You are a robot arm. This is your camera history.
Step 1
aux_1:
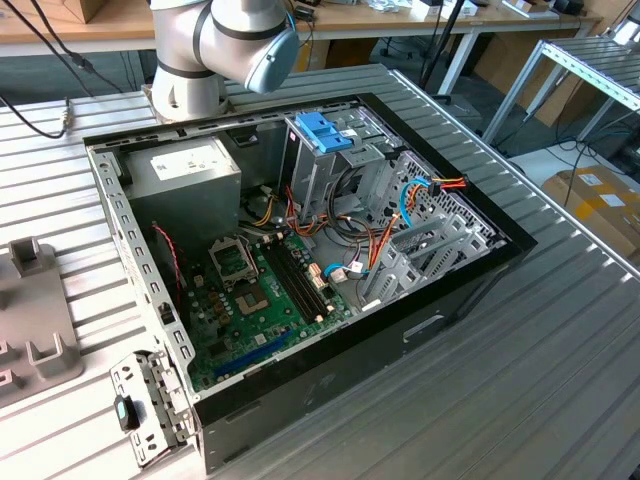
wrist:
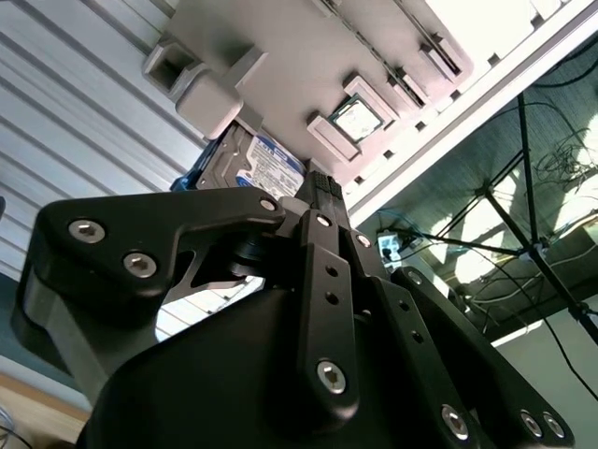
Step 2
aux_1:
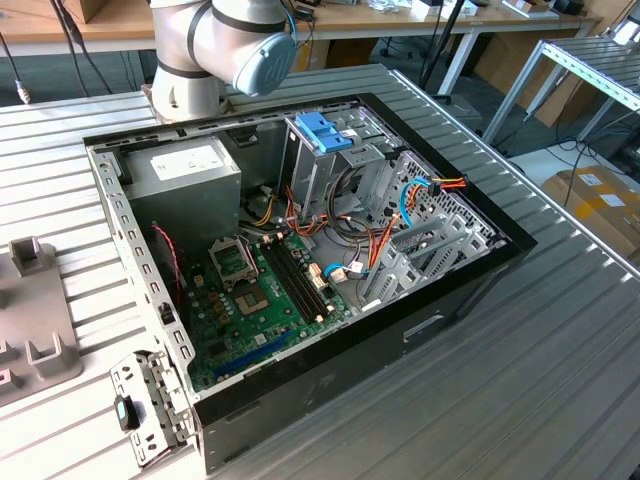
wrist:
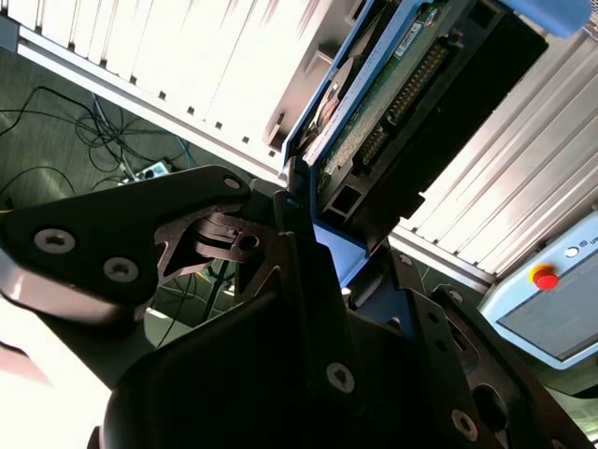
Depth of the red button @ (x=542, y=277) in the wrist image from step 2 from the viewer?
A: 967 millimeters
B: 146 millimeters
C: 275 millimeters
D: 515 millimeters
D

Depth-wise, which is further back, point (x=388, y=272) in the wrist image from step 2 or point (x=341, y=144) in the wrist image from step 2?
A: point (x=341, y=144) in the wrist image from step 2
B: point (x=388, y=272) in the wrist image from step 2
A

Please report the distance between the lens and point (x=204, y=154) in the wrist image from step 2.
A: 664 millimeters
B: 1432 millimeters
B

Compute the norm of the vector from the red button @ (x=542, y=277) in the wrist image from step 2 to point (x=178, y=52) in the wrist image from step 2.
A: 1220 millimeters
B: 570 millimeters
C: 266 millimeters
B

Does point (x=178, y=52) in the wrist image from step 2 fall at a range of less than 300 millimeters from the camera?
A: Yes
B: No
B

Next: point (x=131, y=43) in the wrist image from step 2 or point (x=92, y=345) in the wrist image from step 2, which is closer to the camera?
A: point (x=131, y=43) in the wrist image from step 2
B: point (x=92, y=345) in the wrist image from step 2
B

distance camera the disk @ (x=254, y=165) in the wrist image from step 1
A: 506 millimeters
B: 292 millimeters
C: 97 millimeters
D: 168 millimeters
B

